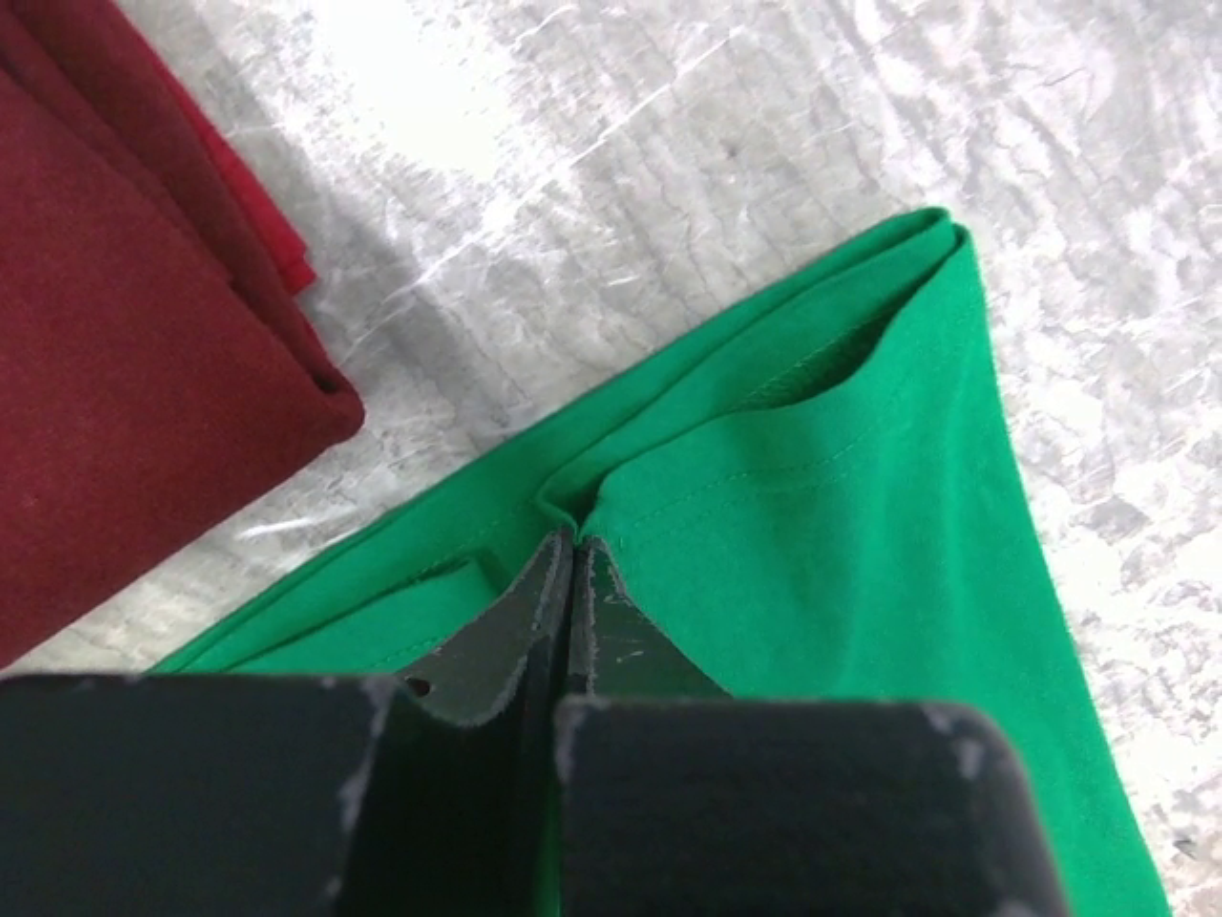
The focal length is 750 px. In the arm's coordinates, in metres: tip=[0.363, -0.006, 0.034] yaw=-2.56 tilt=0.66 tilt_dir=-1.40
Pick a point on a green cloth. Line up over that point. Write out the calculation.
Green cloth: at (799, 488)
Spot straight below the gripper: (557, 519)
Error right in the image ~ 0.056 m
Error up in the image ~ 0.005 m
Image right, in the arm's axes = (cos(yaw), sin(yaw)) = (cos(-2.56), sin(-2.56)) = (-0.836, -0.549)
Image up, in the arm's axes = (-sin(yaw), cos(yaw)) = (0.549, -0.836)
Move = error right * image right + error up * image up = 0.056 * (-0.836, -0.549) + 0.005 * (0.549, -0.836) = (-0.044, -0.035) m
Goal = tip + move = (0.363, -0.006) + (-0.044, -0.035) = (0.319, -0.041) m
Distance to move = sqrt((-0.044)**2 + (-0.035)**2) = 0.056 m
Lined up before the move (within 0.02 m)? 0.056 >= 0.02, so no
